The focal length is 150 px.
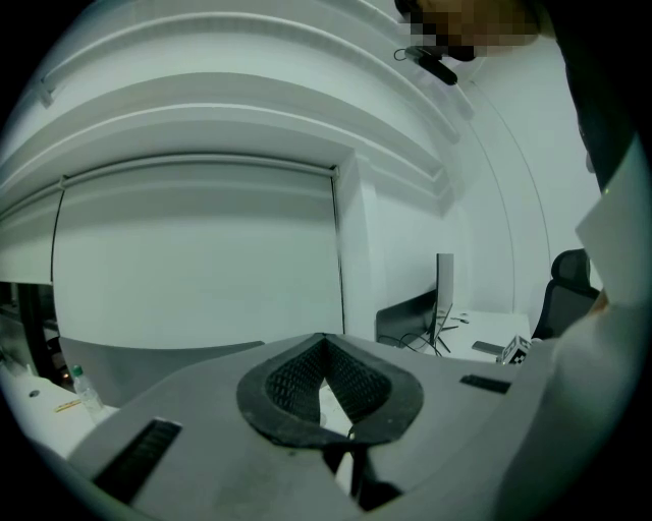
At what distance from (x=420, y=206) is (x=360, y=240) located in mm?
642

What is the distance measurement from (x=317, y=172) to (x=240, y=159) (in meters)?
0.405

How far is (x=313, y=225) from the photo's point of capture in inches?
30.77

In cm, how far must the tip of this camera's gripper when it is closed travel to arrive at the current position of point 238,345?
38.5

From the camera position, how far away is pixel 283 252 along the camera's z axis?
702 millimetres

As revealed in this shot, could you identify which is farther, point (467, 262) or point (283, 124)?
point (467, 262)

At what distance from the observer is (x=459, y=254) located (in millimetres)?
1065

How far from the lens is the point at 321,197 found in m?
0.817

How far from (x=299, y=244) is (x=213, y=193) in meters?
0.464

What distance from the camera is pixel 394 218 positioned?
2.636 ft

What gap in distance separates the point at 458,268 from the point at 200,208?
179.3 centimetres

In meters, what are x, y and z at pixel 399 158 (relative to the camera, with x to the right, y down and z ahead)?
(0.529, -0.718, 0.910)

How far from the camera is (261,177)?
66.9 centimetres

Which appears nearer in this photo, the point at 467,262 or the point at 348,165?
the point at 348,165

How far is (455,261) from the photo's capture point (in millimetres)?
1093

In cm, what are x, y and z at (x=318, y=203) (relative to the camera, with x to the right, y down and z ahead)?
(-3.6, -30.7, 80.6)

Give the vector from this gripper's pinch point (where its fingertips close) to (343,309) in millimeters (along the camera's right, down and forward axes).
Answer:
(97, 231, 721)

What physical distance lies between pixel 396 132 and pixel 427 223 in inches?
25.94

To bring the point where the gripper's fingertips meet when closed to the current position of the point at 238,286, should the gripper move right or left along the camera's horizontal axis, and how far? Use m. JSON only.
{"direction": "left", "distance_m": 0.375}

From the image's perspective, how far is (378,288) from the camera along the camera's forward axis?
671mm

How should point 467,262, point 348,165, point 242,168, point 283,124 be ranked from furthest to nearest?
point 467,262 → point 348,165 → point 242,168 → point 283,124

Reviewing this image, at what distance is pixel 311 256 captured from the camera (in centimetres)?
76.4

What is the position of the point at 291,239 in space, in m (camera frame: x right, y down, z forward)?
(-0.159, -0.095, 0.724)

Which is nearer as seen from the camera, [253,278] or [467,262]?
[253,278]

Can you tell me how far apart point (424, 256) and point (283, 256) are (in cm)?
89.1

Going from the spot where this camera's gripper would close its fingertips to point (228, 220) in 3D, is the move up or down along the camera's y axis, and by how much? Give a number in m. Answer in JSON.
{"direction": "up", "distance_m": 0.224}

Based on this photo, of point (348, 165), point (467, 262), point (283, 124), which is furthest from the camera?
point (467, 262)
